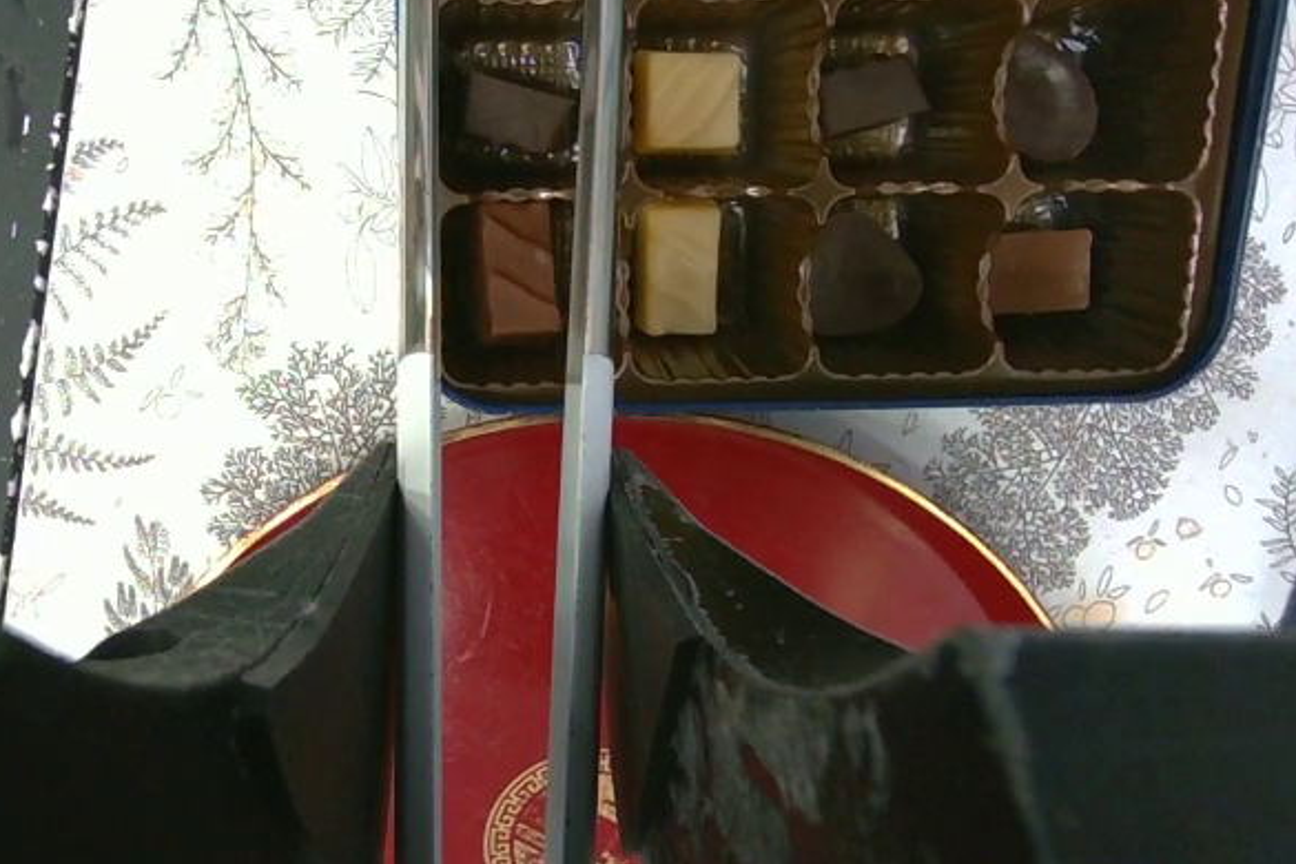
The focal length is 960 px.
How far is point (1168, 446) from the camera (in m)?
0.28
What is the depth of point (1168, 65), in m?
0.22
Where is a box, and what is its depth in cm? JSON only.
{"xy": [1252, 94], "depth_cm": 20.4}
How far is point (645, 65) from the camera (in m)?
0.24
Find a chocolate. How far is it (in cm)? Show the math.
Position in the image: (685, 100)
Opposite edges: (686, 152), (689, 51)
Size in the image = sqrt((689 - 686)^2 + (152 - 51)^2) = 101 px
Physical size: about 2.5 cm
Depth = focal length * physical size / size in the image = 960 * 2.5 / 101 = 23.8 cm
